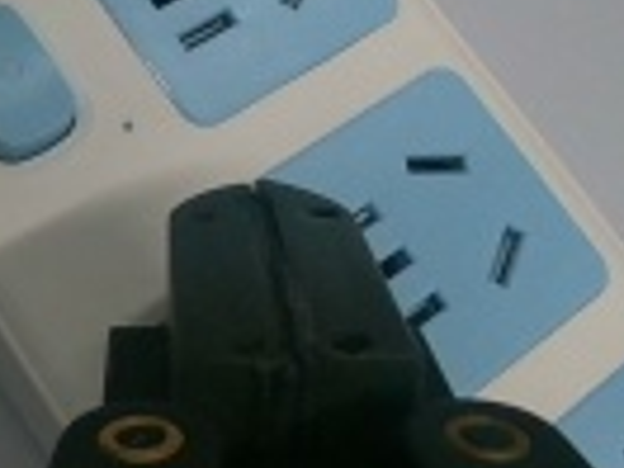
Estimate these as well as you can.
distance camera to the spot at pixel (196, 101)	12 cm
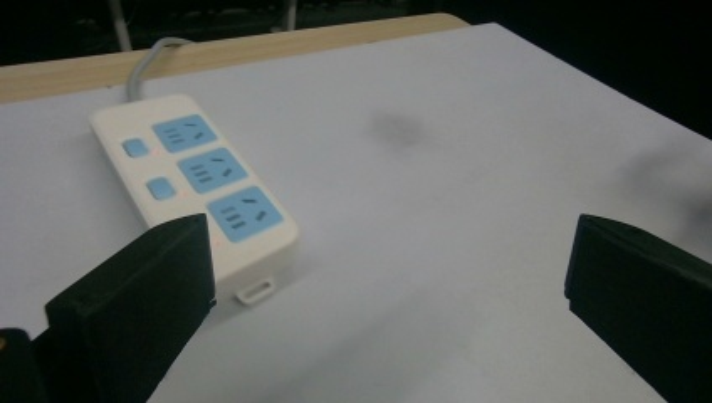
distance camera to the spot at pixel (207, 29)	179 cm
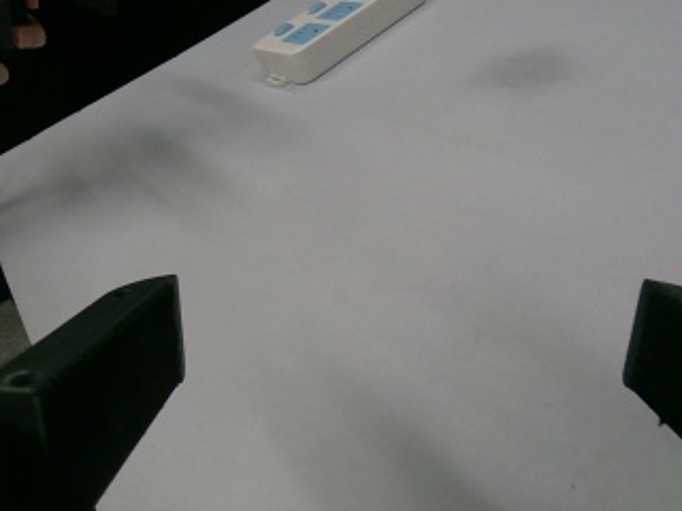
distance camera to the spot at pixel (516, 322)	19 cm
